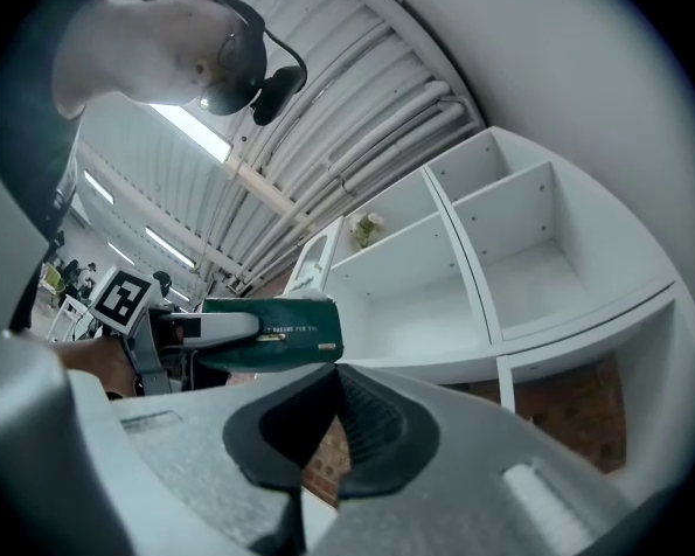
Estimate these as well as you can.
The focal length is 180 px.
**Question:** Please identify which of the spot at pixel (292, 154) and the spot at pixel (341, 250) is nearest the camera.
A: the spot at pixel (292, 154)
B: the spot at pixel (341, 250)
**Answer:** B

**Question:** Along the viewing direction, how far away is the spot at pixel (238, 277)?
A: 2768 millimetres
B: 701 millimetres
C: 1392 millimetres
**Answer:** A

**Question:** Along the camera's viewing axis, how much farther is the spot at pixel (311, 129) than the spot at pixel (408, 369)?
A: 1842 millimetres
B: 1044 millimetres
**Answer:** B

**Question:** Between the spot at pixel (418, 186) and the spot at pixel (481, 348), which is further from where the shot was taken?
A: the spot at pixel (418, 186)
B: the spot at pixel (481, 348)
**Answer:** A

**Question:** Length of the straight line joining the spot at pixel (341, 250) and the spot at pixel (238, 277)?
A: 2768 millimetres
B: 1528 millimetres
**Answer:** A

